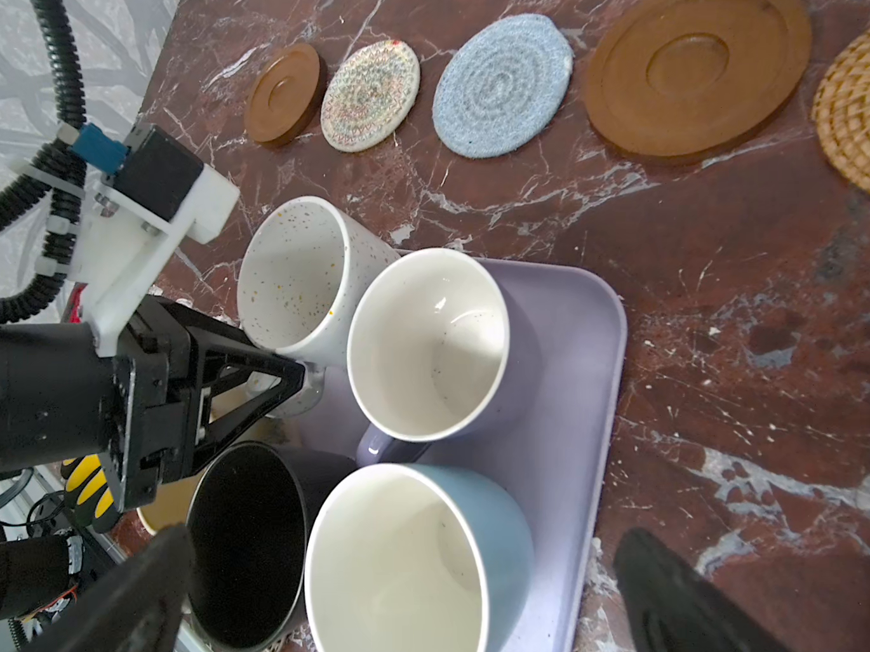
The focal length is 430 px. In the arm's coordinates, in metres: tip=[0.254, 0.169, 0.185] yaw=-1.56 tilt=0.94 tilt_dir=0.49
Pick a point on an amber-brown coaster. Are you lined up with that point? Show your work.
Amber-brown coaster: at (694, 68)
Where the gripper would land, going straight down: (560, 493)
Gap right in the picture ≈ 0.103 m
Gap up in the picture ≈ 0.216 m
Picture right, in the arm's axes = (cos(yaw), sin(yaw)) = (cos(-1.56), sin(-1.56)) = (0.011, -1.000)
Picture up, in the arm's axes = (-sin(yaw), cos(yaw)) = (1.000, 0.011)
Move = gap right × picture right + gap up × picture up = 0.103 × (0.011, -1.000) + 0.216 × (1.000, 0.011) = (0.217, -0.101) m
New position = tip + move = (0.254, 0.169) + (0.217, -0.101) = (0.471, 0.068) m
Distance to move = √(0.217² + (-0.101)²) = 0.239 m
Lined up (within 0.02 m)? 0.239 ≥ 0.02, so no
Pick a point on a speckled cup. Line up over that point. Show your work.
Speckled cup: at (313, 259)
Where the gripper would land, going straight down: (560, 493)
Gap right in the picture ≈ -0.128 m
Gap up in the picture ≈ 0.135 m
Picture right, in the arm's axes = (cos(yaw), sin(yaw)) = (cos(-1.56), sin(-1.56)) = (0.011, -1.000)
Picture up, in the arm's axes = (-sin(yaw), cos(yaw)) = (1.000, 0.011)
Move = gap right × picture right + gap up × picture up = -0.128 × (0.011, -1.000) + 0.135 × (1.000, 0.011) = (0.134, 0.129) m
New position = tip + move = (0.254, 0.169) + (0.134, 0.129) = (0.388, 0.298) m
Distance to move = √(0.134² + 0.129²) = 0.186 m
Lined up already (within 0.02 m)? 0.186 ≥ 0.02, so no
